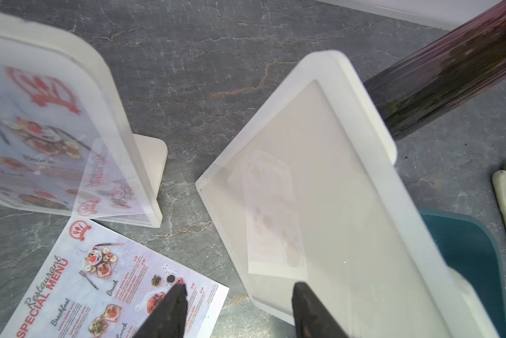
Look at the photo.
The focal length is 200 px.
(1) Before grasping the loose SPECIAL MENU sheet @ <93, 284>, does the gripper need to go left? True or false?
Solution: True.
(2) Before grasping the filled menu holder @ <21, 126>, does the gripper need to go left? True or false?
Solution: True.
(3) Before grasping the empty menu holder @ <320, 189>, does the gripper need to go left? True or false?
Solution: False.
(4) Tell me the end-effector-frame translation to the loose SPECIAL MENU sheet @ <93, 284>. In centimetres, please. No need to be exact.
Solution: left: 17, down: 12, forward: 10
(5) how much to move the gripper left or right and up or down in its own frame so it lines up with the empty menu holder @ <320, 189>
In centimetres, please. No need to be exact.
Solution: right: 5, up: 3
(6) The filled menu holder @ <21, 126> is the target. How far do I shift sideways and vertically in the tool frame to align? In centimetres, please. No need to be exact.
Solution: left: 11, up: 6
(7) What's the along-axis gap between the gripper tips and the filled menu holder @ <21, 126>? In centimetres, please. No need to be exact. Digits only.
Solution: 4
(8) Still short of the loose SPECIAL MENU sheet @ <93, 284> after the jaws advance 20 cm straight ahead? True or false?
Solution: False.
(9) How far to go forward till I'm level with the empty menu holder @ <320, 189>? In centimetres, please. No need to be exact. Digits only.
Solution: 4
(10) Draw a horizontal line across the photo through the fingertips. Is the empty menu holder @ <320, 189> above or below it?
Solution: Above.
